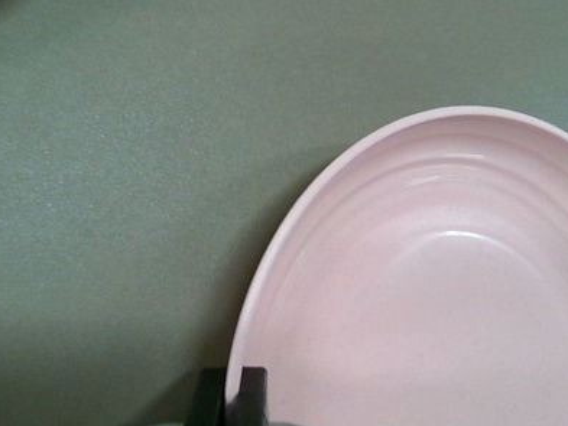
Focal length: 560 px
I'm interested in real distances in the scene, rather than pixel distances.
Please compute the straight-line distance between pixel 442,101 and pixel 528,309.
8 centimeters
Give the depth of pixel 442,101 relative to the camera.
21 centimeters
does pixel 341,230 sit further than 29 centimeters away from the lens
no
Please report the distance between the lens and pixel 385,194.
18 centimeters
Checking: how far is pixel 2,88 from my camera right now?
15 centimeters
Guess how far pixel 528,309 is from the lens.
20 centimeters
